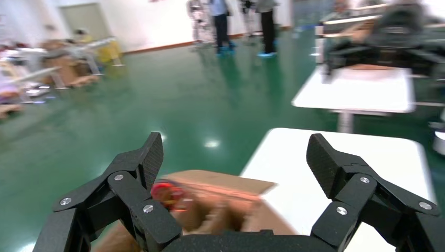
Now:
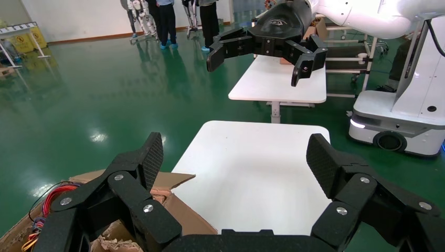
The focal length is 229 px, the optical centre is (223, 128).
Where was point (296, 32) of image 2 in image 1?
[415, 38]
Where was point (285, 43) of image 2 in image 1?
[404, 51]
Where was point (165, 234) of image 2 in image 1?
on the gripper
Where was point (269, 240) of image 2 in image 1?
on the gripper
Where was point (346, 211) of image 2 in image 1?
on the gripper
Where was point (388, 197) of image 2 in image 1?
on the gripper
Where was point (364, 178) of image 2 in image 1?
on the gripper
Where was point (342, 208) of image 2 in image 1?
on the gripper
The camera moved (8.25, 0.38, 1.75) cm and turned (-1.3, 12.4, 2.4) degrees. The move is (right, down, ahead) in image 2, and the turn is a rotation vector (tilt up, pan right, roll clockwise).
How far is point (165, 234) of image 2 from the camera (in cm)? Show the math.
Same point in image 1: it moves with the camera, so can't triangulate
Depth: about 7.6 cm
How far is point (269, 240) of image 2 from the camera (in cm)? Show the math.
Same point in image 1: it moves with the camera, so can't triangulate
Depth: about 6.9 cm
